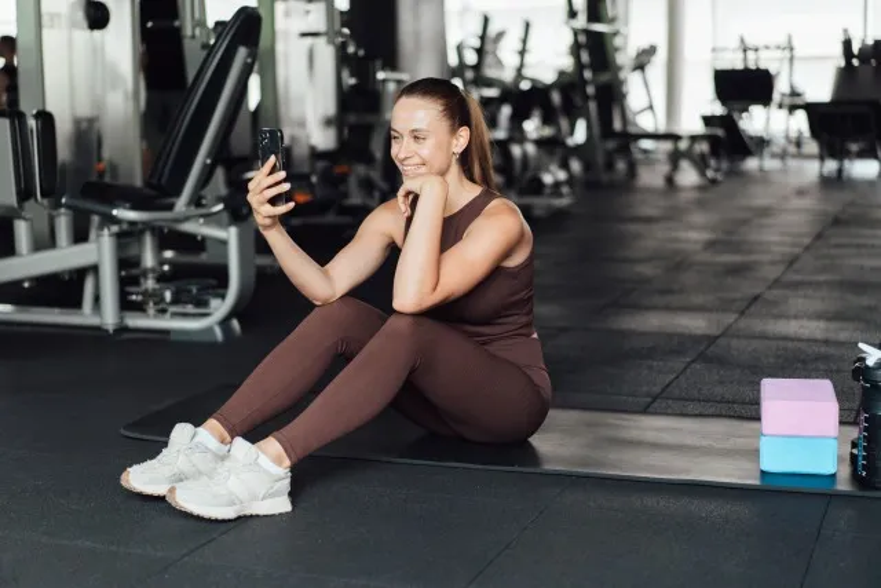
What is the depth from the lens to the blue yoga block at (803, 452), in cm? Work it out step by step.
Edges: (759, 453), (837, 456)
Real size parallel to the image plane ≈ 13.8 cm
Apparent size = √((837 - 759)² + (456 - 453)²) = 78 px
Focal length ≈ 1270 px
Depth = focal length · real size / apparent size = 1270 · 13.8 / 78 = 224.7 cm
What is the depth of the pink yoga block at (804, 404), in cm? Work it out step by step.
Edges: (760, 407), (839, 408)
Real size parallel to the image plane ≈ 13.8 cm
Apparent size = √((839 - 760)² + (408 - 407)²) = 79 px
Depth = focal length · real size / apparent size = 1270 · 13.8 / 79 = 221.8 cm
